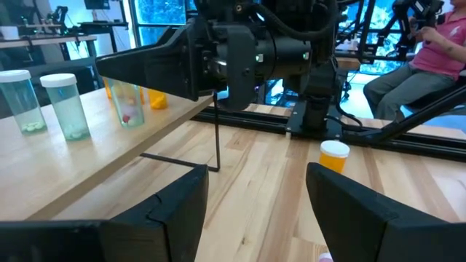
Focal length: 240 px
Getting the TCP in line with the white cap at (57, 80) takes 17.1 cm left and 2.8 cm up.
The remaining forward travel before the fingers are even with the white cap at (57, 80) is 11.7 cm.
